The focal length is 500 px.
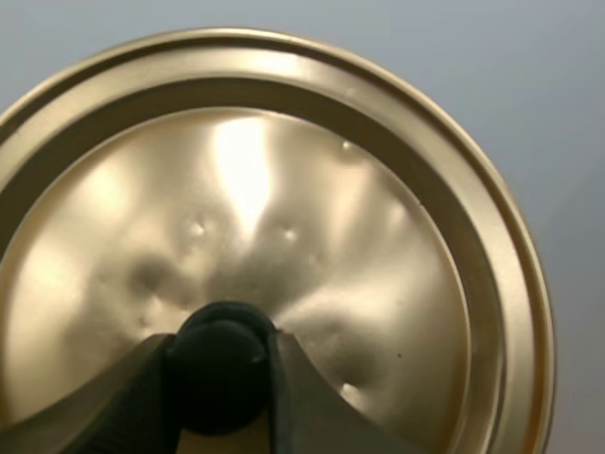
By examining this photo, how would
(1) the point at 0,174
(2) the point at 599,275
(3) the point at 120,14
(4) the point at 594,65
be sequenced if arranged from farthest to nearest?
(2) the point at 599,275, (4) the point at 594,65, (3) the point at 120,14, (1) the point at 0,174

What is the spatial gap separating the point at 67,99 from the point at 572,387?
67.4 centimetres

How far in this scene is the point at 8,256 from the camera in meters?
0.150

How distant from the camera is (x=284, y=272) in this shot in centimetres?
15.2

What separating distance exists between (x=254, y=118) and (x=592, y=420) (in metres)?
0.693

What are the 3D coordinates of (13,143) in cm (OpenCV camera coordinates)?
(-8.7, -2.5, 14.4)

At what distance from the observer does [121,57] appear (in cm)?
14.8

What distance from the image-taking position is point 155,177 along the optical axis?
154mm

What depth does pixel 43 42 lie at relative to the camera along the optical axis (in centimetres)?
39.3

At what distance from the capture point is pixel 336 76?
151 mm

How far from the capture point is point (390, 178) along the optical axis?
0.157 metres

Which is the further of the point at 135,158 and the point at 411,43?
the point at 411,43

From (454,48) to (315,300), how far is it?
0.393 m

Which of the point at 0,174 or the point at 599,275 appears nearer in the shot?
the point at 0,174

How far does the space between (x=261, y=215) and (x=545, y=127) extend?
45.5 cm

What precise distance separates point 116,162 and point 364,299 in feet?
0.292

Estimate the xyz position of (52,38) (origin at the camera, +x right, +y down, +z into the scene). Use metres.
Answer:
(-0.205, -0.155, 0.393)

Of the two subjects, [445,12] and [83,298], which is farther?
[445,12]

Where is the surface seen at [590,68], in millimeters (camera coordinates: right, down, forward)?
(287, -159, 505)

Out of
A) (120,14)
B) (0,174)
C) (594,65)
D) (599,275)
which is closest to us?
(0,174)

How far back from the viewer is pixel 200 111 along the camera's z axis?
0.516 feet

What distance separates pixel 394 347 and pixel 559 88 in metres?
0.457

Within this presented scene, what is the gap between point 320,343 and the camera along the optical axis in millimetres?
149
